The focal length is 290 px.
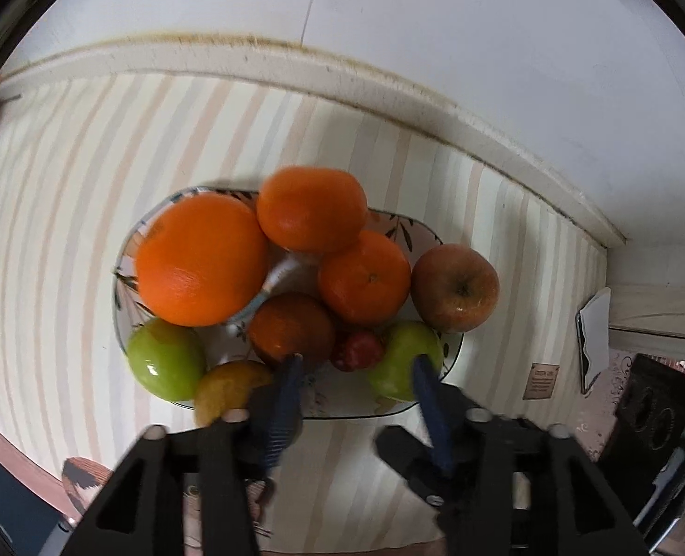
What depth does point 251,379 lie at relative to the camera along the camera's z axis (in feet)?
0.455

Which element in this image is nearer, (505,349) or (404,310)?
(404,310)

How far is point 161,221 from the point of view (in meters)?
0.130

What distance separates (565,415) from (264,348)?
471mm

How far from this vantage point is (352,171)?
0.232m

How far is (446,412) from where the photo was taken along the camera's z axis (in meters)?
0.081

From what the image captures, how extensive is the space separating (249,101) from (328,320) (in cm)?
20.0

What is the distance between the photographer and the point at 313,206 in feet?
0.454

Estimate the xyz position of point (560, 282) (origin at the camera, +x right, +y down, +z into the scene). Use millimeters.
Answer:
(291, 4, 302)

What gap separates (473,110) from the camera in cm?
20.9

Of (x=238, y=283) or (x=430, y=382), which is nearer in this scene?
(x=430, y=382)

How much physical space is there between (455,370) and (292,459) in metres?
0.178

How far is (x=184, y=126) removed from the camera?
0.196m

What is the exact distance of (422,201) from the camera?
0.249 meters

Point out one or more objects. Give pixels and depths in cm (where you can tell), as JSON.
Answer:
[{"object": "brownish pear", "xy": [227, 389], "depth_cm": 13.2}, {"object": "patterned plate", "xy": [427, 230], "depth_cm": 21.7}, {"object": "red apple", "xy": [455, 286], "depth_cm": 16.5}, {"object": "small card", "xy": [544, 379], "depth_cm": 29.5}, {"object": "striped cloth", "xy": [49, 203]}, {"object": "raised white ledge", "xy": [305, 67], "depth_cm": 18.9}]

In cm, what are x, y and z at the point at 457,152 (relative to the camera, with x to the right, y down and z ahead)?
(11.7, -13.1, 25.8)

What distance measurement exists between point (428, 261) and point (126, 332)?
22.0cm

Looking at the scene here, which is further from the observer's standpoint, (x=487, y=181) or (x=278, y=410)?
(x=487, y=181)
